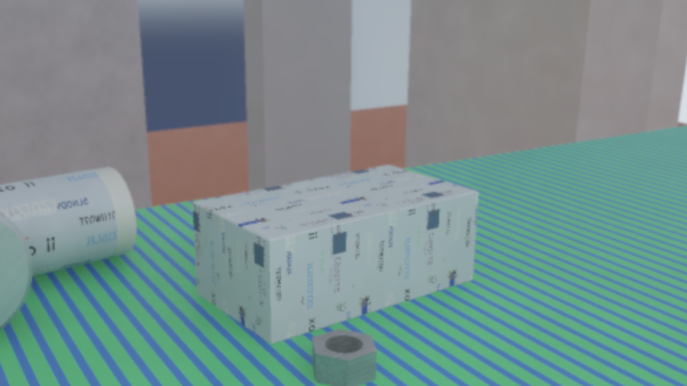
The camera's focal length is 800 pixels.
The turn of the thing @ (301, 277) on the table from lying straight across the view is 38°.
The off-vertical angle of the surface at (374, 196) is 90°.
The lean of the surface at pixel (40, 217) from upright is 28°.
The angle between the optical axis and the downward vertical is 74°.
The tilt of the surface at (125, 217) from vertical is 7°.
